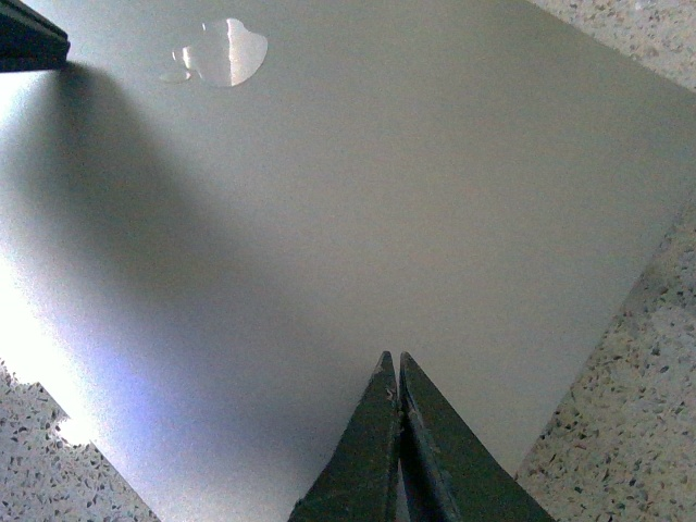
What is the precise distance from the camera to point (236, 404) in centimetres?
11.3

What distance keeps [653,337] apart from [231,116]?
165 mm

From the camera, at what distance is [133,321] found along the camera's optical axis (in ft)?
0.42

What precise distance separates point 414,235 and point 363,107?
0.05 m

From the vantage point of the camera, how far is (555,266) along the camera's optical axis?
0.449 ft

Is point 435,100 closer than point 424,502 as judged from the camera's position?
No

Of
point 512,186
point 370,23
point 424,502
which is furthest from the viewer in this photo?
point 370,23

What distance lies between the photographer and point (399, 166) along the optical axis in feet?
0.46

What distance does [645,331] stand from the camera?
148 mm

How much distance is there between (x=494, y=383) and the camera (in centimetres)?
12.9

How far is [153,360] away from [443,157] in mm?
109

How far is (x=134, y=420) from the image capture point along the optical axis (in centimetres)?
12.7

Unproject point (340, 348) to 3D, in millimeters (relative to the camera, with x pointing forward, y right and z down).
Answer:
(117, -2, 22)

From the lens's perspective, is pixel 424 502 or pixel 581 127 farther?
pixel 581 127

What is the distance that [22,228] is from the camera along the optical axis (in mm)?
144

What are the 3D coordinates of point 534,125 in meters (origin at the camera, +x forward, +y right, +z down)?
(0.150, 0.065, -0.049)

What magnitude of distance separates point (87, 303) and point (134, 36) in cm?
11.0

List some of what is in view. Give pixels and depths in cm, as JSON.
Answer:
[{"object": "lid", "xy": [413, 196], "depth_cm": 13.5}]
